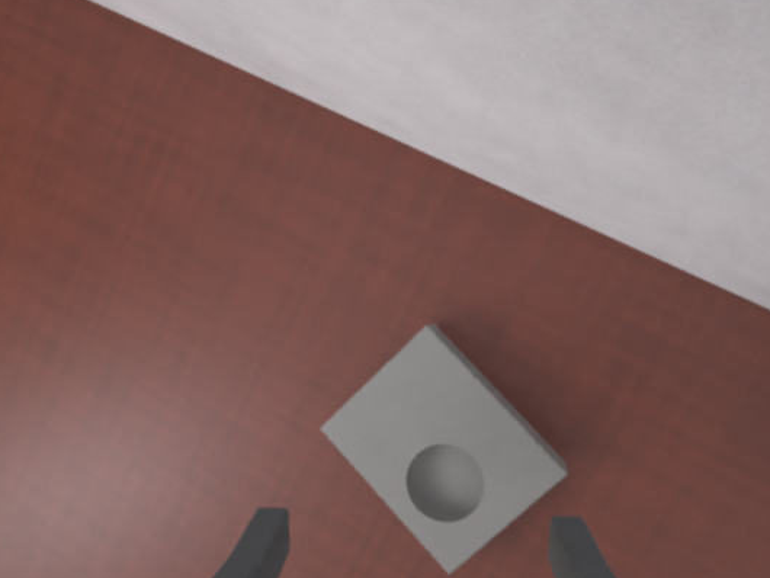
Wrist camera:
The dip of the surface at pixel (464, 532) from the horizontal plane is 0°.
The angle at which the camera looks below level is 75°.
